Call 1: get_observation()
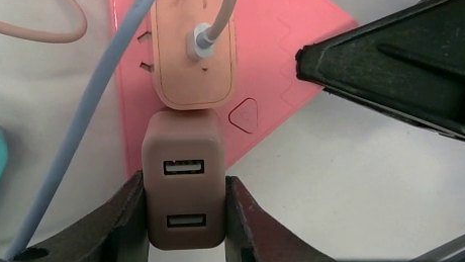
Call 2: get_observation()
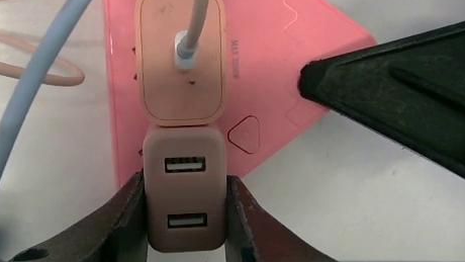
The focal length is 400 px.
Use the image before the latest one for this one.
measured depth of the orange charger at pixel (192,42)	126 mm.
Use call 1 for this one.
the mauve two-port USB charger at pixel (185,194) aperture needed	25 mm.
